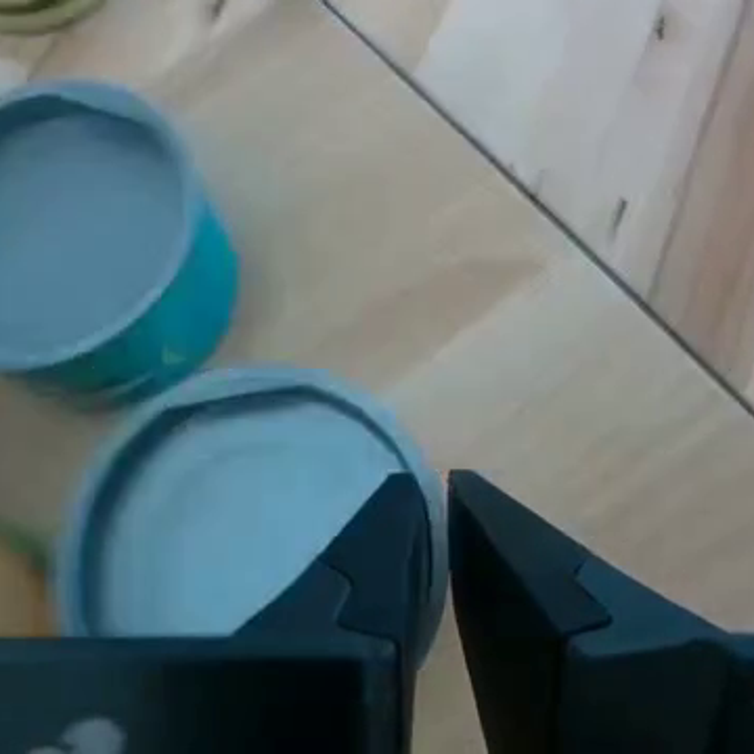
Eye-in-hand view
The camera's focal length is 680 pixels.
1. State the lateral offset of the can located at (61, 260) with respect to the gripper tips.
left 2.9 inches
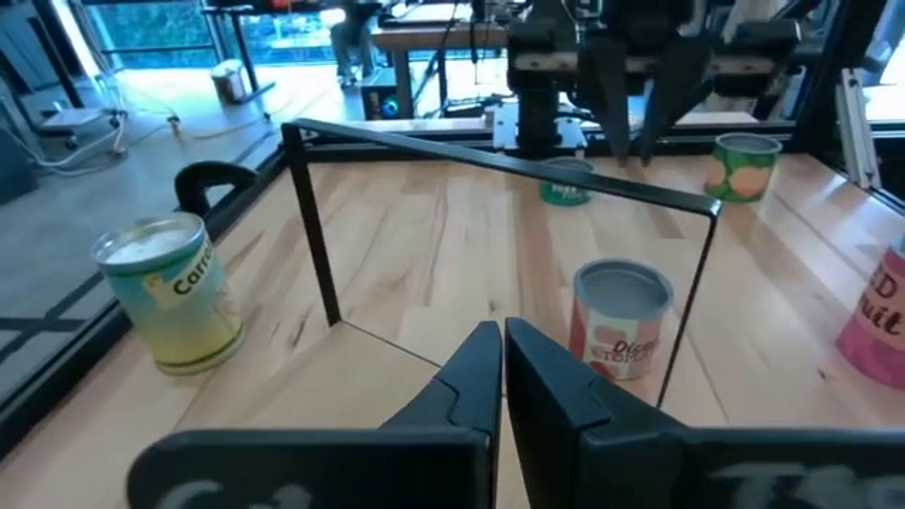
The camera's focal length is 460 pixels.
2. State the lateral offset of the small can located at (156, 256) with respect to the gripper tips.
left 8.0 inches
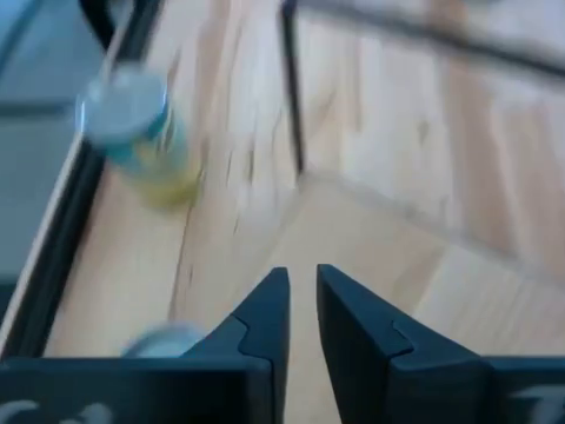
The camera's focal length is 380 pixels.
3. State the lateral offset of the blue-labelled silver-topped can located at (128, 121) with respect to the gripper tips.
left 4.1 inches
